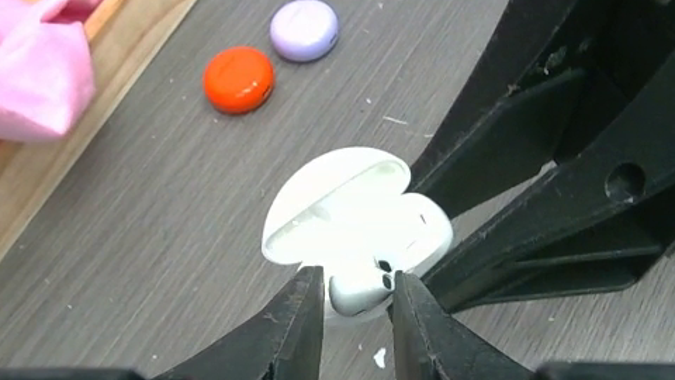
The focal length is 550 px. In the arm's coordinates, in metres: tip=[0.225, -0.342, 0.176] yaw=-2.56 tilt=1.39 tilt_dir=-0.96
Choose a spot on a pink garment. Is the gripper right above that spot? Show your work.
Pink garment: pixel (2, 64)
Spot straight below the gripper: (356, 283)
Error right in the image ≈ -0.217 m
Error up in the image ≈ 0.169 m
Image right, in the arm's axes = (cos(yaw), sin(yaw)) = (cos(-2.56), sin(-2.56)) = (-0.836, -0.549)
Image up, in the arm's axes = (-sin(yaw), cos(yaw)) = (0.549, -0.836)
Move = error right · image right + error up · image up = -0.217 · (-0.836, -0.549) + 0.169 · (0.549, -0.836) = (0.274, -0.022) m
Goal = tip + move = (0.225, -0.342) + (0.274, -0.022) = (0.499, -0.364) m
Distance to move = √(0.274² + (-0.022)²) = 0.275 m
Lined up (within 0.02 m)? 0.275 ≥ 0.02, so no
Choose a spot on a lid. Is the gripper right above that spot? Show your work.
Lid: pixel (301, 230)
Spot straight below the gripper: (356, 283)
Error right in the image ≈ -0.015 m
Error up in the image ≈ 0.014 m
Image right, in the arm's axes = (cos(yaw), sin(yaw)) = (cos(-2.56), sin(-2.56)) = (-0.836, -0.549)
Image up, in the arm's axes = (-sin(yaw), cos(yaw)) = (0.549, -0.836)
Move = error right · image right + error up · image up = -0.015 · (-0.836, -0.549) + 0.014 · (0.549, -0.836) = (0.020, -0.003) m
Goal = tip + move = (0.225, -0.342) + (0.020, -0.003) = (0.245, -0.345) m
Distance to move = √(0.020² + (-0.003)²) = 0.02022 m
Lined up (within 0.02 m)? 0.02022 ≥ 0.02, so no
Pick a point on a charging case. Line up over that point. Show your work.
Charging case: pixel (342, 214)
Spot straight below the gripper: (356, 283)
Error right in the image ≈ -0.002 m
Error up in the image ≈ 0.018 m
Image right, in the arm's axes = (cos(yaw), sin(yaw)) = (cos(-2.56), sin(-2.56)) = (-0.836, -0.549)
Image up, in the arm's axes = (-sin(yaw), cos(yaw)) = (0.549, -0.836)
Move = error right · image right + error up · image up = -0.002 · (-0.836, -0.549) + 0.018 · (0.549, -0.836) = (0.012, -0.014) m
Goal = tip + move = (0.225, -0.342) + (0.012, -0.014) = (0.237, -0.356) m
Distance to move = √(0.012² + (-0.014)²) = 0.018 m
Lined up before moving (within 0.02 m)? 0.018 < 0.02, so yes
